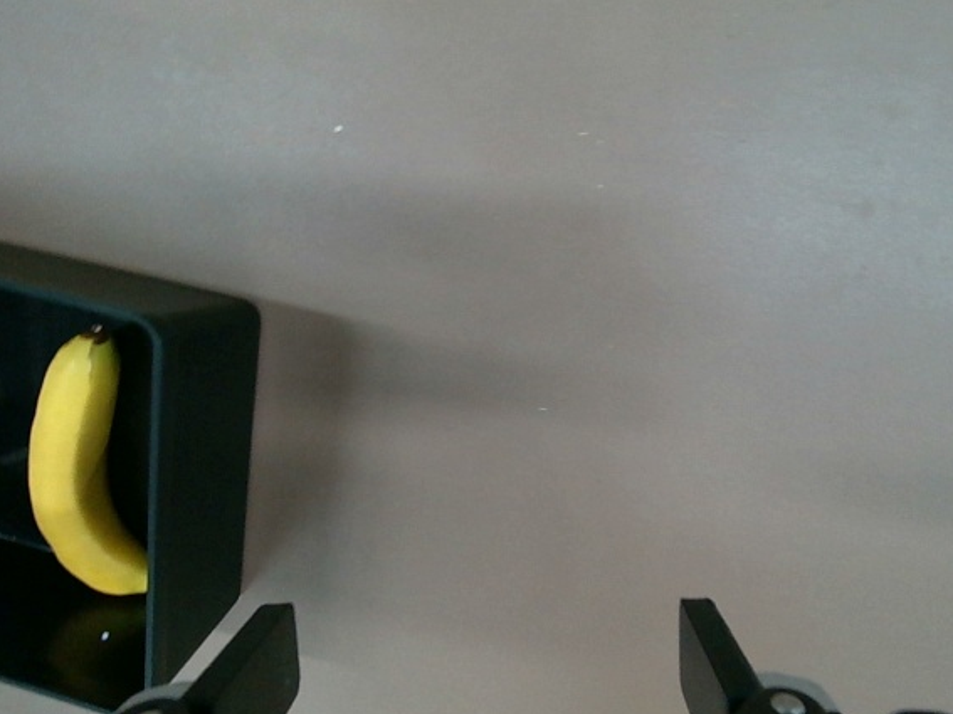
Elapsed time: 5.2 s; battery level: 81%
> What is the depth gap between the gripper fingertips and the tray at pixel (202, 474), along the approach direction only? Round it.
Approximately 20 cm.
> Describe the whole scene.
A dark, open box holding a yellow banana is at the left of a plain greyish surface. The rest of the surface is mostly empty, with soft shadows and a few tiny white specks. Two dark gripper fingers reach in from the bottom edge.
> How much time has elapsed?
5.2 s
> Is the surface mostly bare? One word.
Yes
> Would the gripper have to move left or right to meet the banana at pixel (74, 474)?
Left.
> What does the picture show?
A yellow banana sits in a dark open box on a plain greyish surface, with gripper fingers at the bottom edge.
